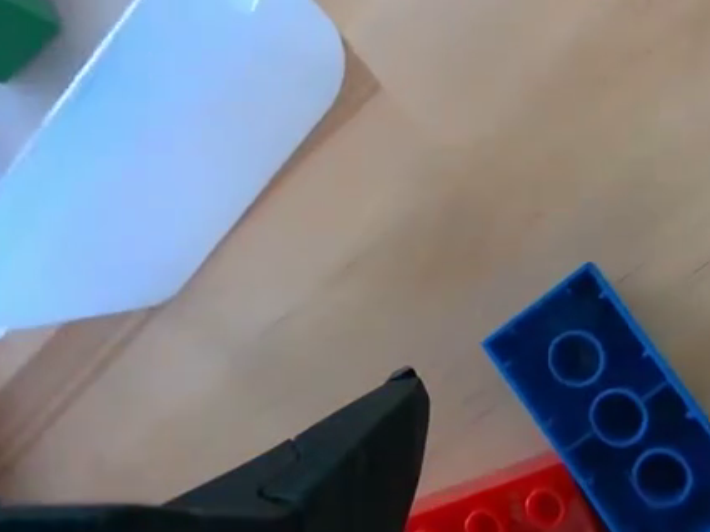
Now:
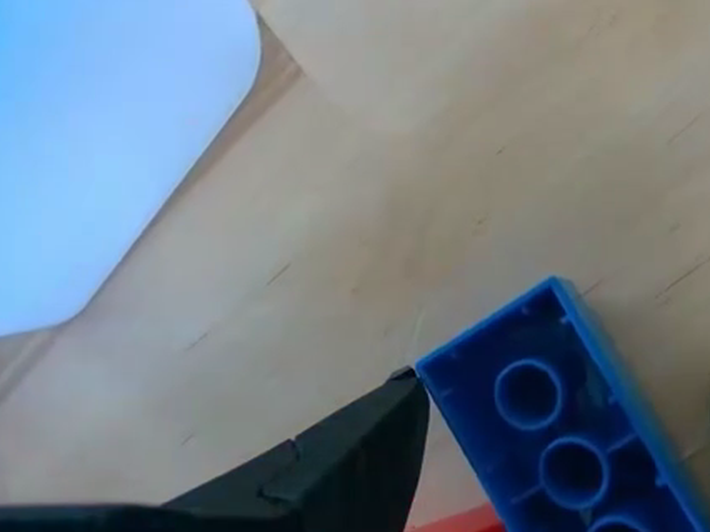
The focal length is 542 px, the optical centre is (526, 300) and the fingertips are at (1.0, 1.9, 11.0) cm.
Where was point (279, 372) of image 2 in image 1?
[357, 345]
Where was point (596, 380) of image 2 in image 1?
[631, 341]
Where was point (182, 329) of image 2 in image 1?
[268, 309]
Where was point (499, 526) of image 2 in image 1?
[561, 464]
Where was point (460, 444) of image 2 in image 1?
[524, 404]
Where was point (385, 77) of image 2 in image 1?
[454, 93]
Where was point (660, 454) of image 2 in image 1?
[687, 395]
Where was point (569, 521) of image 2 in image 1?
[616, 461]
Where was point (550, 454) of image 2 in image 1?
[598, 404]
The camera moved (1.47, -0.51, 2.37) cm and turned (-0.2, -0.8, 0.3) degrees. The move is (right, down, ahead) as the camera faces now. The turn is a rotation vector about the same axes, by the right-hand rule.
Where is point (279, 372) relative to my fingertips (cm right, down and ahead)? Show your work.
In image 1: (357, 345)
Lens distortion: small
With the camera's turn undone = (357, 345) rotated by (0.2, 0.8, -0.3) degrees = (366, 344)
Shift in x = 366 − 279 = 87 px
Pixels from centre = 366 − 526 = -160 px
Depth = (focal length × move right − pixels from centre × move ahead) ÷ shift = (542 × 1.47 − (-160) × 2.37) ÷ 87 = (796.74 − (-379.2)) ÷ 87 = 1175.94 ÷ 87 = 13.5 cm
Right of the camera = (x − centre x) × depth ÷ focal length = (279 − 526) × 13.5 ÷ 542 = -6.2 cm
Down from the camera = (y − centre y) × depth ÷ focal length = (372 − 300) × 13.5 ÷ 542 = 1.8 cm
Offset = (right, down, depth) − fingertips = (-6.2, 1.8, 13.5) − (1.0, 1.9, 11.0) = (-7.2, -0.1, 2.5) cm
If I closed now, would that point be between the fingertips? no
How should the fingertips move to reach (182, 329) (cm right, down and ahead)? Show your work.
In image 1: (268, 309)
Lens distortion: small
With the camera's turn undone = (268, 309) rotated by (0.2, 0.8, -0.3) degrees = (277, 308)
Shift in x = 277 − 182 = 95 px
Pixels from centre = 277 − 526 = -249 px
Depth = (focal length × move right − pixels from centre × move ahead) ÷ shift = (542 × 1.47 − (-249) × 2.37) ÷ 95 = (796.74 − (-590.13)) ÷ 95 = 1386.87 ÷ 95 = 14.6 cm
Right of the camera = (x − centre x) × depth ÷ focal length = (182 − 526) × 14.6 ÷ 542 = -9.3 cm
Down from the camera = (y − centre y) × depth ÷ focal length = (329 − 300) × 14.6 ÷ 542 = 0.8 cm
Offset = (right, down, depth) − fingertips = (-9.3, 0.8, 14.6) − (1.0, 1.9, 11.0) = (-10.3, -1.1, 3.6) cm
If I closed now, would that point be between the fingertips? no
